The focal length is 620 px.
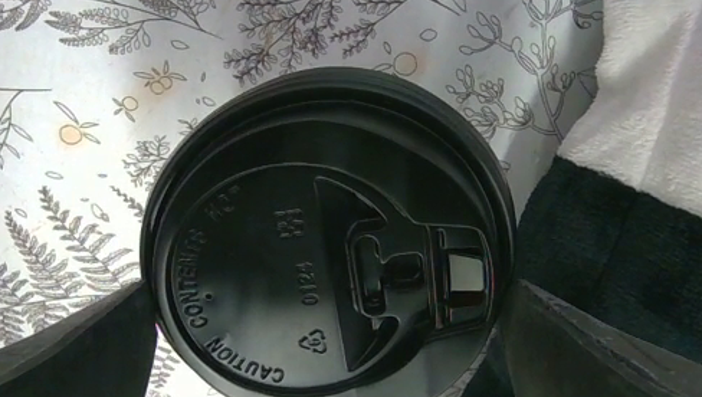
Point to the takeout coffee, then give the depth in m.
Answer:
(325,246), 0.139 m

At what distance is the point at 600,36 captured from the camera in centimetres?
24.6

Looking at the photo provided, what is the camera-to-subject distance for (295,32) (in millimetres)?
237

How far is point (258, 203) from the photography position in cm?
13.5

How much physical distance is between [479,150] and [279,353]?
2.61 inches

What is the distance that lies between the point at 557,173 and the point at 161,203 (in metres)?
0.139

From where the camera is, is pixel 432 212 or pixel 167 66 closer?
pixel 432 212

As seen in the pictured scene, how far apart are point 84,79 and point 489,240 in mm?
174

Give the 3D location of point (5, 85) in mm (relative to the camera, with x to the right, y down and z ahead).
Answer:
(-133, -44, 236)

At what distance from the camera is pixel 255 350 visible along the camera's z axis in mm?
147

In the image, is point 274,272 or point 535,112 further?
point 535,112

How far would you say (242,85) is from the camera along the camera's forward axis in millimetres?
242

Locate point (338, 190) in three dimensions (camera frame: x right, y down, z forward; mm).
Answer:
(-3, -2, 135)

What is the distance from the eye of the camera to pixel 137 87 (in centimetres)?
23.9

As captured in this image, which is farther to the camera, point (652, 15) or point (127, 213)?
point (127, 213)

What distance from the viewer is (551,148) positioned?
0.852ft

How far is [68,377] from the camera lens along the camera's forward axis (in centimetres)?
9.8

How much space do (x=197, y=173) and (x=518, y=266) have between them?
0.137 meters
